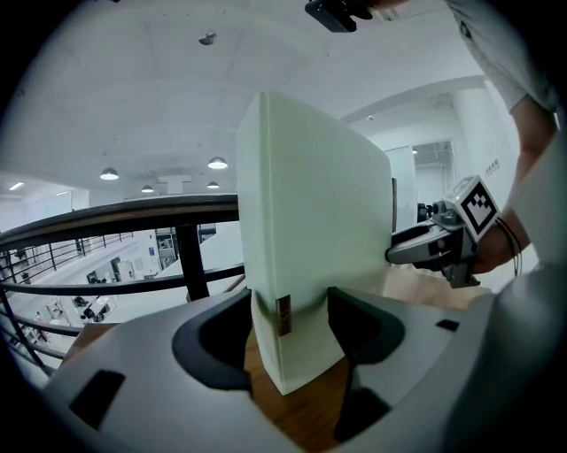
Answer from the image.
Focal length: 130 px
lens-to-pixel (292,135) distance (centimeters) = 7.6
lens-to-box at (319,203) distance (centimeters) = 9.0
pixel (339,183) depth from viewpoint (centimeters) = 10.0
